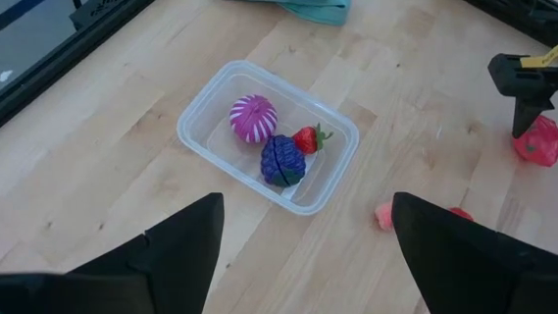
1. Figure out whether the pink striped ball at (252, 113) lies left or right of the hand.
Options: left | right
left
2. How much approach distance remains between the fingertips and the small strawberry at (309, 137)?
Options: 496 millimetres | 125 millimetres | 249 millimetres | 63 millimetres
249 millimetres
3. How far ahead of the fingertips is the pink striped ball at (252, 113), measured along the gripper's pointing direction?
Options: 248 millimetres | 135 millimetres | 455 millimetres
248 millimetres
